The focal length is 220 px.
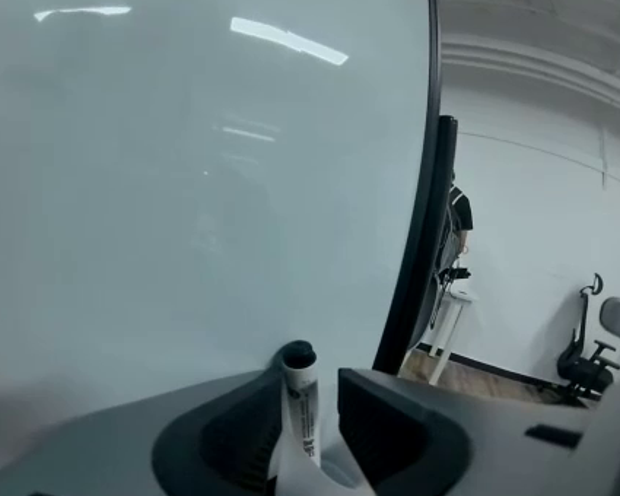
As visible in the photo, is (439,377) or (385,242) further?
(439,377)

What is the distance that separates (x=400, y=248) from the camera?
0.168m

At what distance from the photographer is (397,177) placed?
142mm

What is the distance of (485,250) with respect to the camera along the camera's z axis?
70.16 inches

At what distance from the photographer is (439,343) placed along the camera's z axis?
6.287 ft

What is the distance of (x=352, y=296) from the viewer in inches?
5.24

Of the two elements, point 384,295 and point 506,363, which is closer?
point 384,295

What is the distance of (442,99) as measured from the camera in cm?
198.1

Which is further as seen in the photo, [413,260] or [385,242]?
[413,260]

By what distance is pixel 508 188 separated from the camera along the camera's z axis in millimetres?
1664

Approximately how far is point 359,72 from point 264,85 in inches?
2.47

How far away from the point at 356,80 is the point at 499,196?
8.048 feet

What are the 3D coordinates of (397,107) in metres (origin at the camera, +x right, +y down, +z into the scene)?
(0.058, -0.094, 0.128)

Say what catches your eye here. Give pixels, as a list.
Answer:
- large white whiteboard (136, 180)

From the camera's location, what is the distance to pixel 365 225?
127 mm

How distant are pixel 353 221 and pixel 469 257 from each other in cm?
231.6

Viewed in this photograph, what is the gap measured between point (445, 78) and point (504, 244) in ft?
6.375

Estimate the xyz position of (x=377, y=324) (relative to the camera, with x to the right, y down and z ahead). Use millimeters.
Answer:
(55, 62, 168)
